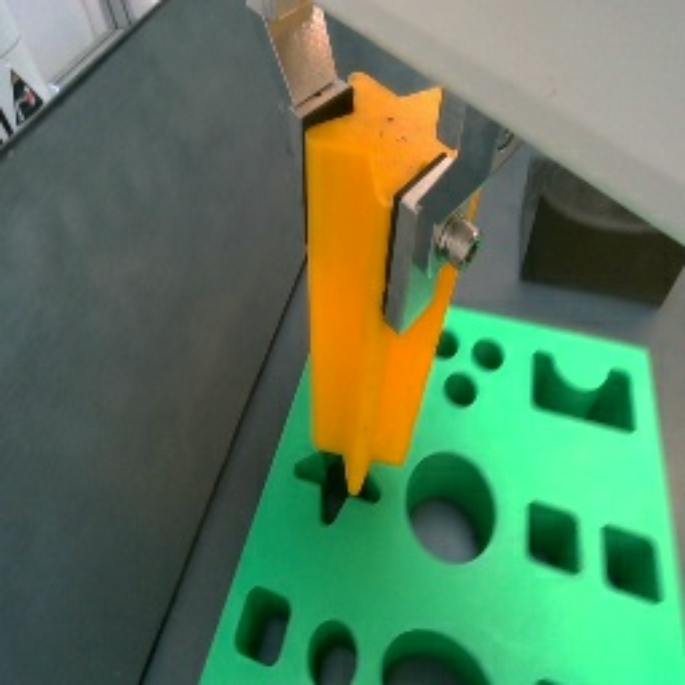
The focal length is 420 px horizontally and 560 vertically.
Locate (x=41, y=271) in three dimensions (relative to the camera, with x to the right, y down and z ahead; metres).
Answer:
(-0.189, -0.036, 0.268)

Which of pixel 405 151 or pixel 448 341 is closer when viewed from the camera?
pixel 405 151

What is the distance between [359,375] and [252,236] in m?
0.252

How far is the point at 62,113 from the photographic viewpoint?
0.975 ft

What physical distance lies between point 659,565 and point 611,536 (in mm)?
23

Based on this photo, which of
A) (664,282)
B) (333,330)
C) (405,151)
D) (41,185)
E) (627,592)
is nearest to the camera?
(405,151)

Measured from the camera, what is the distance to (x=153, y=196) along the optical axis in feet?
1.085

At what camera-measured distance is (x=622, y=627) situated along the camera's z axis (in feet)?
0.686

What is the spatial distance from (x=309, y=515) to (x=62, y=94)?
0.968 feet

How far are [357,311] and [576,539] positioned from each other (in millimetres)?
178

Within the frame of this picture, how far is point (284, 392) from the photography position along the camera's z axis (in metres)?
0.359

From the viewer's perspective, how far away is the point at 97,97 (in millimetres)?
317

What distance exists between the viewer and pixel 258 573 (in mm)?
239

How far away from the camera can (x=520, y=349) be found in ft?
0.972

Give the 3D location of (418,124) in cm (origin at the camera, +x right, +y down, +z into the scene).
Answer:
(2.7, -5.4, 13.5)

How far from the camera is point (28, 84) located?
42.6 cm

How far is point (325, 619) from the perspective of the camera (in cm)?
22.4

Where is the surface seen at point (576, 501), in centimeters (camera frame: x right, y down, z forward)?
(14.1, 6.8, 24.2)

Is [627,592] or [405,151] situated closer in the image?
[405,151]

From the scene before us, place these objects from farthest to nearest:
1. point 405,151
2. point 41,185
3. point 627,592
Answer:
point 41,185 → point 627,592 → point 405,151

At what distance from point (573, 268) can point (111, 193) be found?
0.386 m

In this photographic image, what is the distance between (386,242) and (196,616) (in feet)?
0.794
